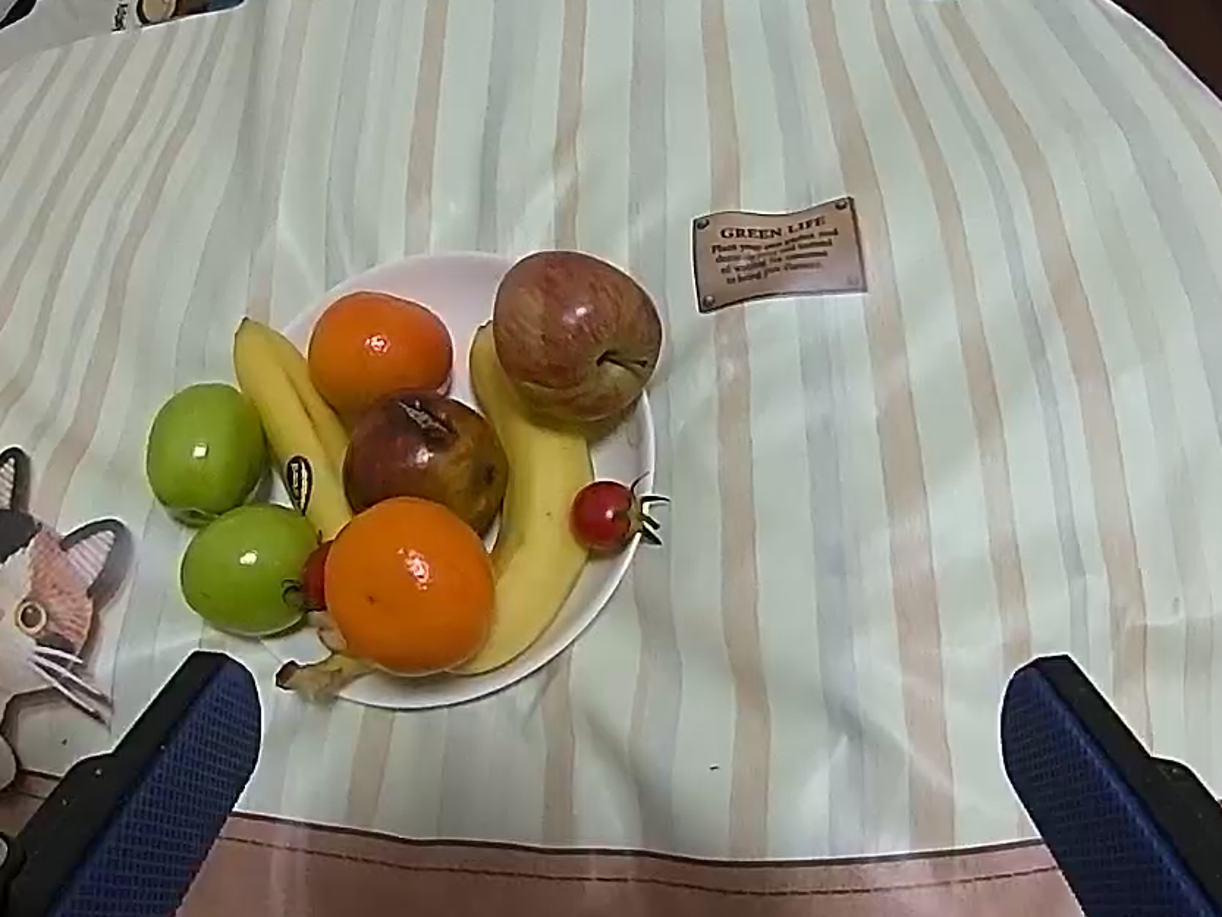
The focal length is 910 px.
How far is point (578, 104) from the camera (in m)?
0.446
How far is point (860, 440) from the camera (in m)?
0.342
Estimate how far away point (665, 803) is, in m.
0.302
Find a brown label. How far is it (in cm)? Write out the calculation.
Location: (744, 257)
Endpoints: (694, 265), (859, 242)
Size in pixels = √((859 − 694)² + (265 − 242)²) = 167 px
Physical size ≈ 7.2 cm
Distance from the camera = focal length × physical size ÷ size in pixels = 910 × 7.2 ÷ 167 = 39.2 cm
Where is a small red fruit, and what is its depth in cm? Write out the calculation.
Location: (613, 515)
Endpoints: (571, 513), (658, 526)
Size in pixels = √((658 − 571)² + (526 − 513)²) = 88 px
Physical size ≈ 3.4 cm
Distance from the camera = focal length × physical size ÷ size in pixels = 910 × 3.4 ÷ 88 = 35.2 cm
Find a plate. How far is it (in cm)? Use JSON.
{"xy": [451, 283], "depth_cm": 40.9}
